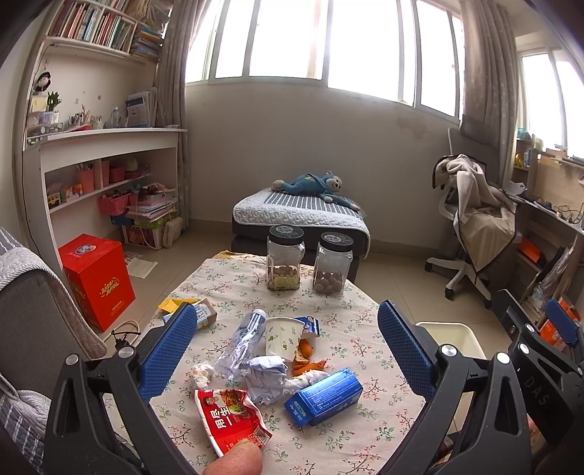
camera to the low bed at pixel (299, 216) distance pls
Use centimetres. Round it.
88

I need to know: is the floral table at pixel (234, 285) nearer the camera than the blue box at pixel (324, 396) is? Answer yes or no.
No

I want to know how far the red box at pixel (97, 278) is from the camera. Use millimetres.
598

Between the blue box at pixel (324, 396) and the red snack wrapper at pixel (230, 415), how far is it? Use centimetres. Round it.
15

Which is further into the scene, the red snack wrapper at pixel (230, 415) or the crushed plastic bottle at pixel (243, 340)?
crushed plastic bottle

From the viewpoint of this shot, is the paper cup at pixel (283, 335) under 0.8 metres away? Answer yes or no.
Yes

